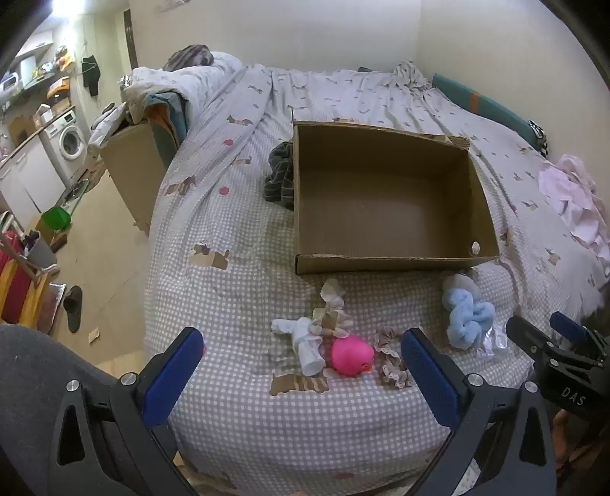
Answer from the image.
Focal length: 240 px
Is the surface at (266, 99) farther from the camera than the surface at (353, 163), or is it the other way around?
Answer: The surface at (266, 99) is farther.
How far is the surface at (227, 313) from where the picture was taken in cm? Round it.
Answer: Looks like 27cm.
From where the camera stands, is the surface at (408, 104) or the surface at (423, 187) closer?
Answer: The surface at (423, 187).
